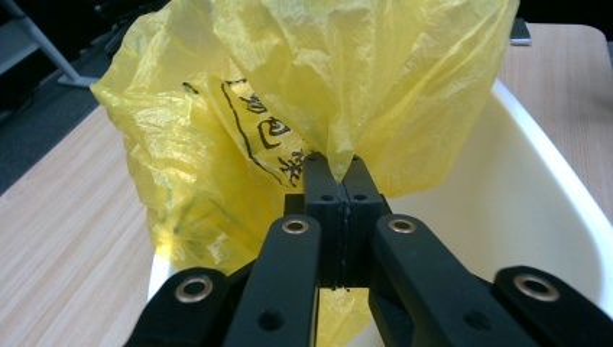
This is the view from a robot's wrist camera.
Relative to the camera, the spot at (239, 145) sits at a depth of 4.7 inches.
Relative to the camera, the spot at (29, 57) sits at a depth of 67.3 inches.
Relative to the camera, the spot at (64, 172) sits at a depth of 14.4 inches.
Relative to the camera, the spot at (292, 101) sits at a depth of 4.0 inches.
Relative to the camera, the spot at (587, 75) sits at a depth of 12.7 inches.
Relative to the camera, the spot at (301, 149) sits at a depth of 4.7 inches.
